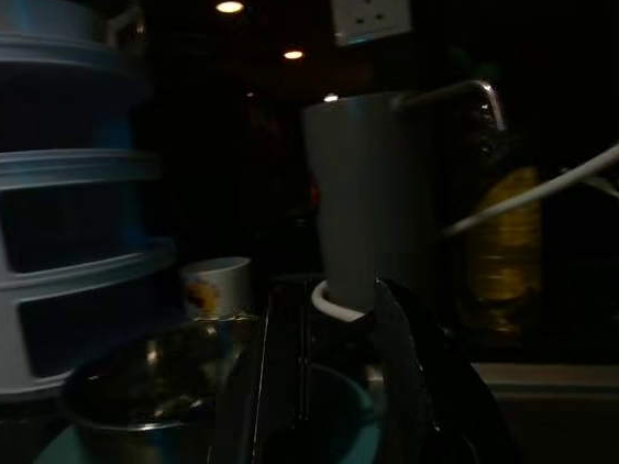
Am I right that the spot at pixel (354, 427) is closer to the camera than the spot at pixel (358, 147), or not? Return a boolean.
true
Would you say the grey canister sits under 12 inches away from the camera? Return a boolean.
false
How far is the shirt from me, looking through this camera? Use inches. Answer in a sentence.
The camera can't see the shirt from here.
